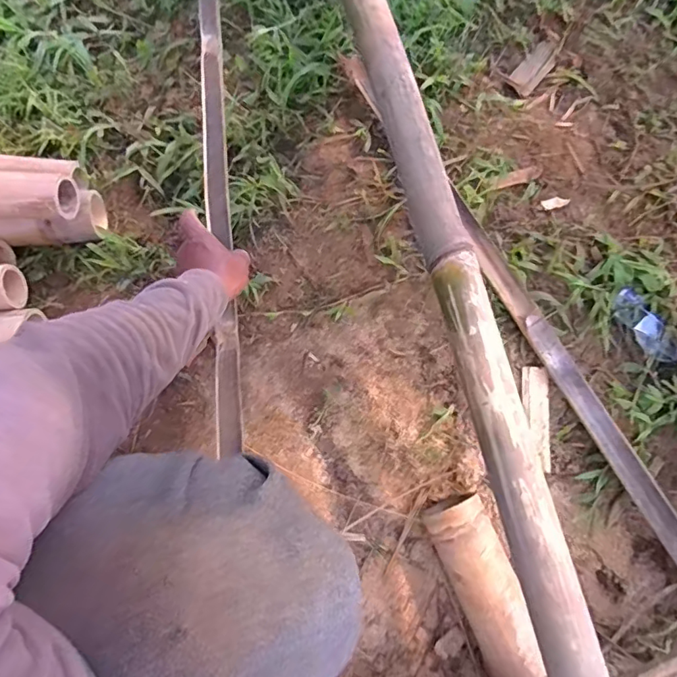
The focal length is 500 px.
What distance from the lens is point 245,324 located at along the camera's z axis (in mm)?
689

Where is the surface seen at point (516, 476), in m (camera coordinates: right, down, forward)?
(0.165, 0.128, 0.466)

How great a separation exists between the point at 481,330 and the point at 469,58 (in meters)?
0.51

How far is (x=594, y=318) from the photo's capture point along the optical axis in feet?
2.21

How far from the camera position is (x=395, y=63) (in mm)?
629

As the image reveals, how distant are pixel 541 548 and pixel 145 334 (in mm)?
388

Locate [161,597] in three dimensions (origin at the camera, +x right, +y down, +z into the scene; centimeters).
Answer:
(-7.6, 11.1, 21.6)

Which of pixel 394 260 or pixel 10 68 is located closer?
pixel 394 260

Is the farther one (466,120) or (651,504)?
(466,120)

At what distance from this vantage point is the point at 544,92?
80.4cm

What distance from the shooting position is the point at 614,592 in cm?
60.6

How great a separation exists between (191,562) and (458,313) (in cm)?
37.7

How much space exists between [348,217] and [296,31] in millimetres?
312

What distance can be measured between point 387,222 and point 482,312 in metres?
0.27

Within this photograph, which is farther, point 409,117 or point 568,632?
point 409,117

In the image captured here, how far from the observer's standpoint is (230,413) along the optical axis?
56.2 cm

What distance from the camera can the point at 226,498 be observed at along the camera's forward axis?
0.825ft

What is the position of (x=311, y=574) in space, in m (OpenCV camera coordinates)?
(-0.013, 0.112, 0.239)

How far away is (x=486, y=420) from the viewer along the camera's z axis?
48.7 cm

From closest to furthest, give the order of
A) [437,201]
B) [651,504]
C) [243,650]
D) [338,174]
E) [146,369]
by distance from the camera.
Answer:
[243,650]
[146,369]
[437,201]
[651,504]
[338,174]

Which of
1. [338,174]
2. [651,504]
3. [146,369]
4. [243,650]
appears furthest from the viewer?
[338,174]

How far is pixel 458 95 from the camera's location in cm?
78.2
